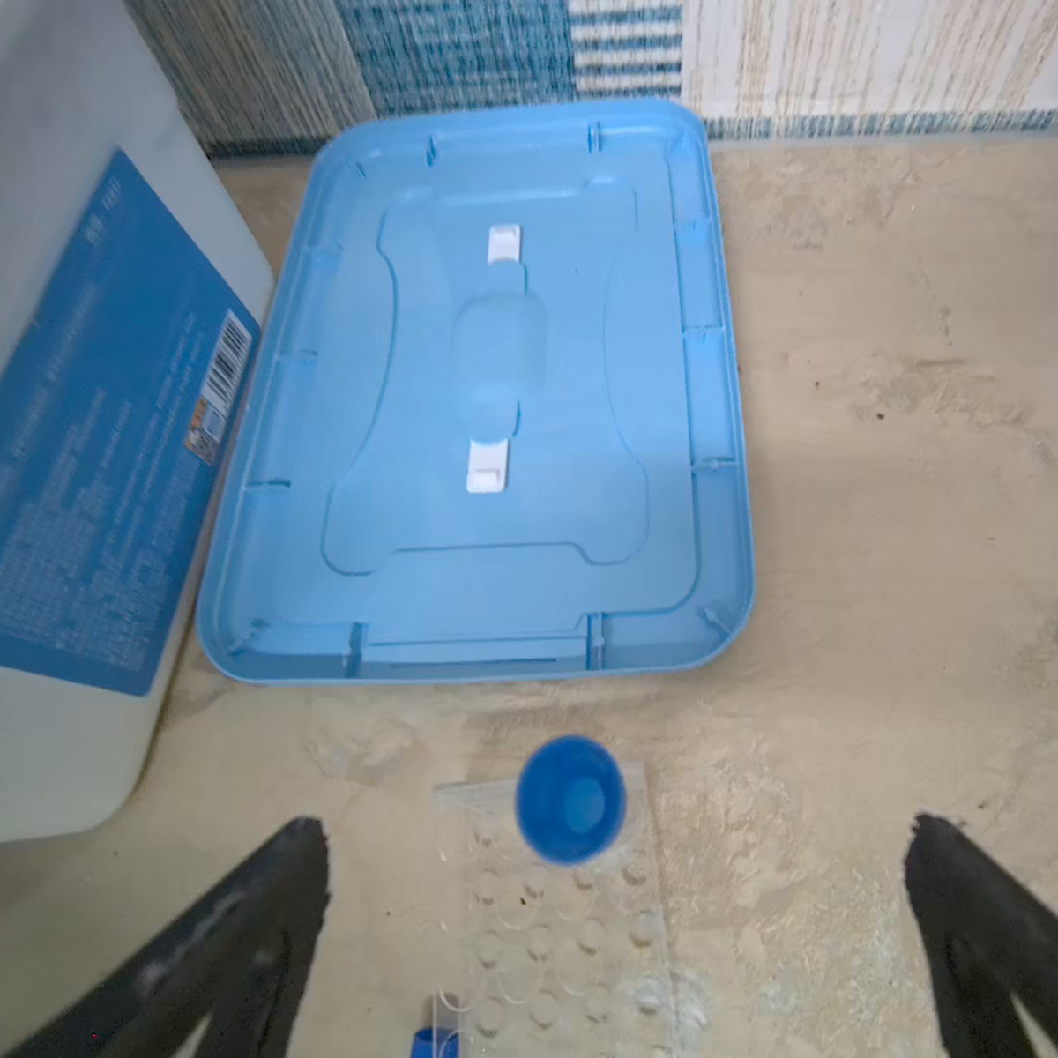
> What would you say the width of the blue-capped tube is? I need it in m.
approximately 0.041 m
> How far away does the blue-capped tube sit from the point where this was shot? I need it in m.
approximately 0.227 m
